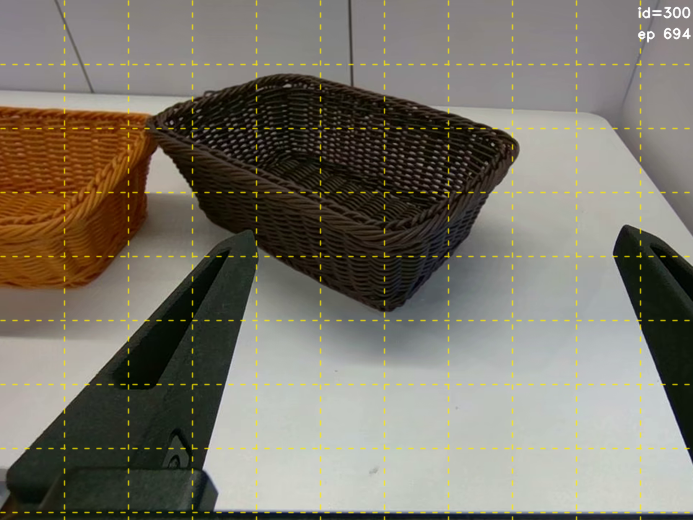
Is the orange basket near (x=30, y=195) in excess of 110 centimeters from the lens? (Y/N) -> N
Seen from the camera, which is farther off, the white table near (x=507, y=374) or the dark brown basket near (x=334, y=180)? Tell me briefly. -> The dark brown basket, by depth.
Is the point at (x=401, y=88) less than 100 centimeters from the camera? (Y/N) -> Y
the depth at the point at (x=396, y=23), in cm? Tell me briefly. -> Roughly 63.8 centimeters from the viewpoint.
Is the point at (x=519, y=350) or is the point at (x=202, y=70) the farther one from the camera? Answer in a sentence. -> The farther one is the point at (x=202, y=70).
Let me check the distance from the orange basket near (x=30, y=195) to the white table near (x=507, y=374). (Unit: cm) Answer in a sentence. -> The distance is about 52.4 centimeters.
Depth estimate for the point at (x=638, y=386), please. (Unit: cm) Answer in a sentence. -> That's 30.9 centimeters.
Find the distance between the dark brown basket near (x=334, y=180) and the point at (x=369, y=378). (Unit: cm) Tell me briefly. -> Best guess: 25.5 centimeters.
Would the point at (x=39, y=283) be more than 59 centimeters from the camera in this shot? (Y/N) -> N
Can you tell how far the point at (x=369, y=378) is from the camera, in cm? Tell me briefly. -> 33.2 centimeters.
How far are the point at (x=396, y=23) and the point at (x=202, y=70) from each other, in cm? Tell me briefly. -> Estimated: 30.0 centimeters.
